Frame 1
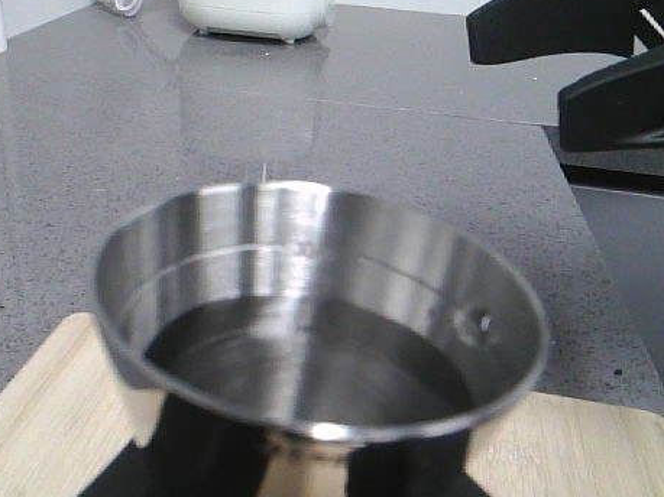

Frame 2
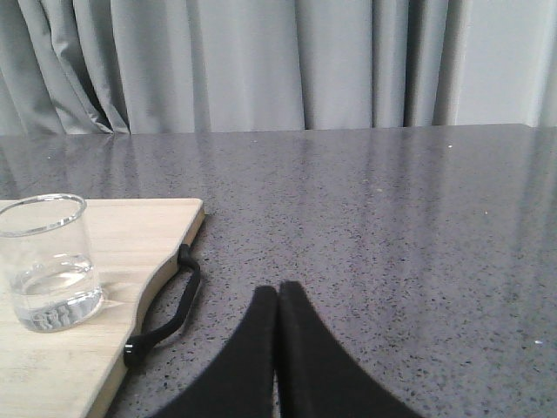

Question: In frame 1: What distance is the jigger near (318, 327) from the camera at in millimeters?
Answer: 103

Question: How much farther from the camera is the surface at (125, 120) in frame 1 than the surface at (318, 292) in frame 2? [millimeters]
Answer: 361

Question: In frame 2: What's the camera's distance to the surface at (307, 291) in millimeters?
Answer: 286

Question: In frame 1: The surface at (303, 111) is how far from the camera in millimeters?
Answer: 716

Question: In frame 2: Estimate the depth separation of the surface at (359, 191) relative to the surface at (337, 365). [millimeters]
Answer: 373

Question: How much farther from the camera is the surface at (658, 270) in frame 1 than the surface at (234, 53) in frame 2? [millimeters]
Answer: 115

